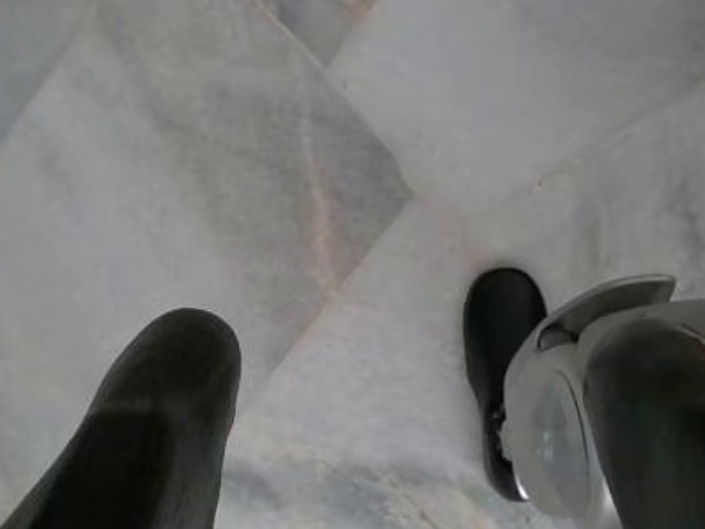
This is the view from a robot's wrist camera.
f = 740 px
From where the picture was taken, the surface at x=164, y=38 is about 66.6 cm away.
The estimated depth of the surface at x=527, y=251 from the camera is 62.3 cm.
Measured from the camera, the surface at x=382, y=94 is 63.9 cm away.
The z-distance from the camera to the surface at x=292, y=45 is 65.1 cm.
